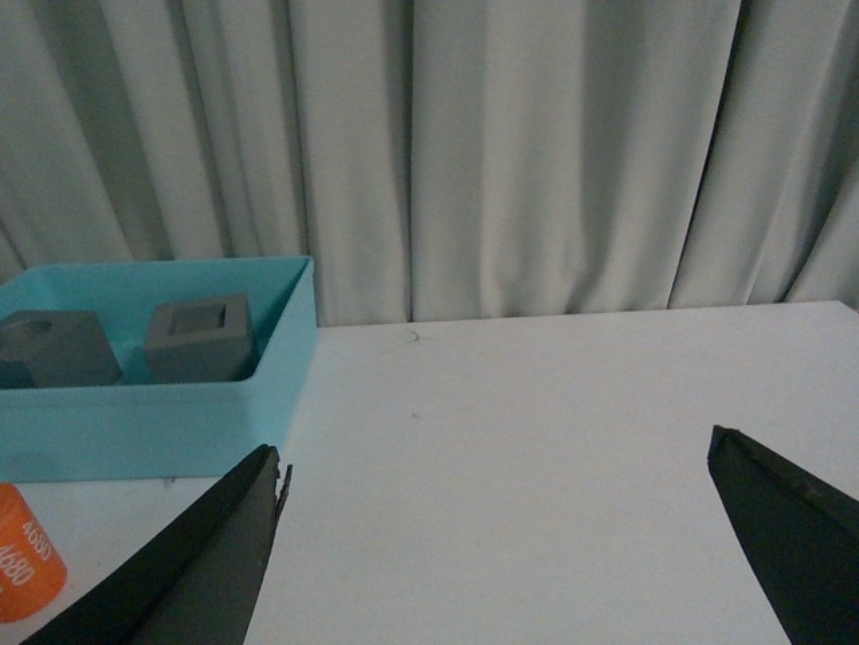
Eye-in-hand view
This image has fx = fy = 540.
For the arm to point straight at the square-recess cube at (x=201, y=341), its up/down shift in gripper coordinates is 18.1 centimeters down.
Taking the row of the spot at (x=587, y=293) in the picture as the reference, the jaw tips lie below it.
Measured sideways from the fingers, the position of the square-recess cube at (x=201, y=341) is 21.5 centimeters to the left.
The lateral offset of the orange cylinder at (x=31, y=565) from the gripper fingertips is 26.7 centimeters to the left.
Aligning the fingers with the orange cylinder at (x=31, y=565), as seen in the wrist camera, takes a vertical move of 23.5 centimeters down.
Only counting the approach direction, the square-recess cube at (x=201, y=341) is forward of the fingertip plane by 33.3 centimeters.
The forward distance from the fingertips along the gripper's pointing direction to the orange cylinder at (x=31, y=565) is 14.4 centimeters.
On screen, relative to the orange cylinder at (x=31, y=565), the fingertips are higher.
